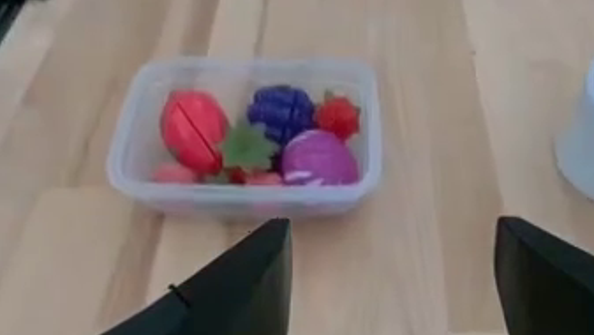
To center on the red toy strawberry located at (337, 113), the arm must translate left.
The fingertips would come level with the red toy strawberry located at (337, 113) after a forward move of 287 mm.
